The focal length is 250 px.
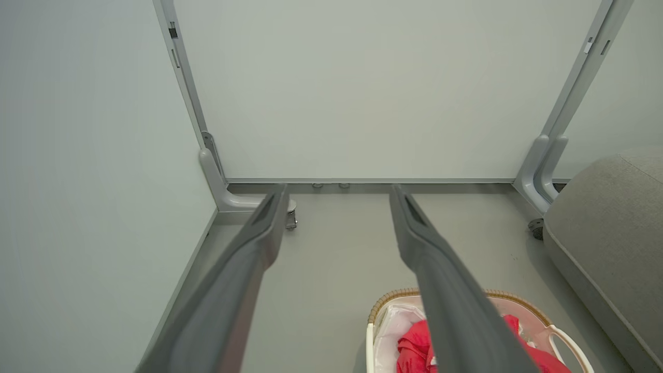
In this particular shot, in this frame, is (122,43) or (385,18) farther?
(385,18)

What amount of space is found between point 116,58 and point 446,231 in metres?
0.796

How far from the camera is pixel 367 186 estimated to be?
878 millimetres

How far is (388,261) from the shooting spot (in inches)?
25.12

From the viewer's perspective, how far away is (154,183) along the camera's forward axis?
0.419m

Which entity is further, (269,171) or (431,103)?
(269,171)

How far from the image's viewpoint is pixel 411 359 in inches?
14.40

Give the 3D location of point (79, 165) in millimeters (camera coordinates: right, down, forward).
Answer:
(-296, -16, 282)

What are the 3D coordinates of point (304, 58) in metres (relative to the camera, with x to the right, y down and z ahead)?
(-0.063, -0.275, 0.575)

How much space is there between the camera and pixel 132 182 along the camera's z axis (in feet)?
1.218

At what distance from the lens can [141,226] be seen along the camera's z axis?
1.279 ft

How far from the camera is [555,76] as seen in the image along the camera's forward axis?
0.616 m

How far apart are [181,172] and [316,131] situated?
339 millimetres

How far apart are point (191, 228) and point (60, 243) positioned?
28.1 cm

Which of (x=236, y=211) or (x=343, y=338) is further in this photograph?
(x=236, y=211)

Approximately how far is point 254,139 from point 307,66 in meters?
0.244

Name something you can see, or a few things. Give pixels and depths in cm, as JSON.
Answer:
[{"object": "basket", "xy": [393, 301], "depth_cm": 41.6}]

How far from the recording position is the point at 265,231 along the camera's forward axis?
8.3 centimetres
